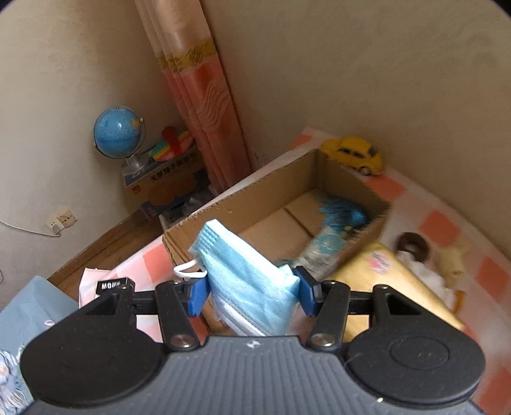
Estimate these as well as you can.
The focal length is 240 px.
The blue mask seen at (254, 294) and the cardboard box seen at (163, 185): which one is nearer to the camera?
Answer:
The blue mask.
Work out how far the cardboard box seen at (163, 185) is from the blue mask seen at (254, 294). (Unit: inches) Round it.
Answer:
35 inches.
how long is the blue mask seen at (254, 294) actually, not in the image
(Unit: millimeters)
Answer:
67 millimeters.
